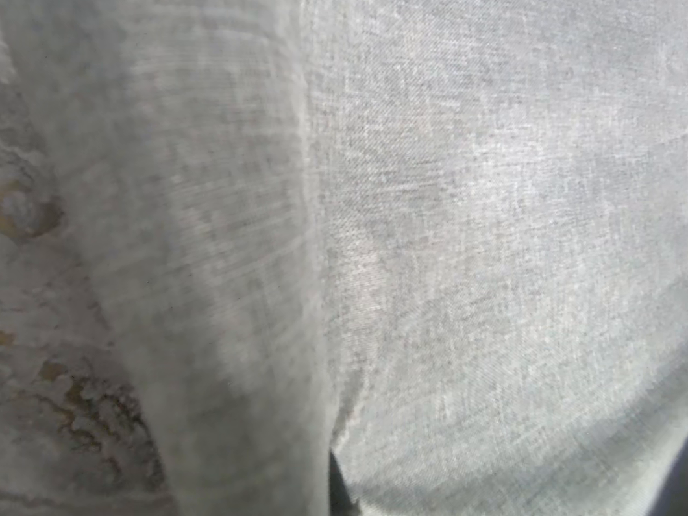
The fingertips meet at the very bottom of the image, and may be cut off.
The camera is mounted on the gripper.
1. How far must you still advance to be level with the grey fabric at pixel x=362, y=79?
3.5 centimetres
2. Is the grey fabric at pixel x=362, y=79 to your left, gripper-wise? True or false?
False
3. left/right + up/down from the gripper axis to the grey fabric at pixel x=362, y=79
Right 1.5 centimetres; up 7.5 centimetres
